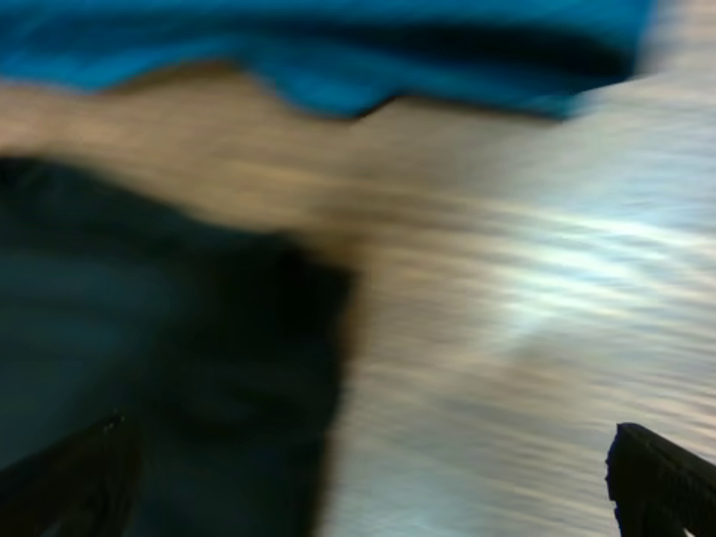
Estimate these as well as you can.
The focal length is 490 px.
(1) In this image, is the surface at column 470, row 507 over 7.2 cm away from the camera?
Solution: yes
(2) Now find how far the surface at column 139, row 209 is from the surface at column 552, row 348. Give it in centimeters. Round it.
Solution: 17 cm
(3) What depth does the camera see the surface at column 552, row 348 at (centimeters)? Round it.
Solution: 17 cm
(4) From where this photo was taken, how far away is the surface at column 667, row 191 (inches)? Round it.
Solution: 6 in
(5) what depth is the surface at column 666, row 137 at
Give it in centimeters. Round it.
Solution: 16 cm
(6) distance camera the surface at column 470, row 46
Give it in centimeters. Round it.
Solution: 13 cm
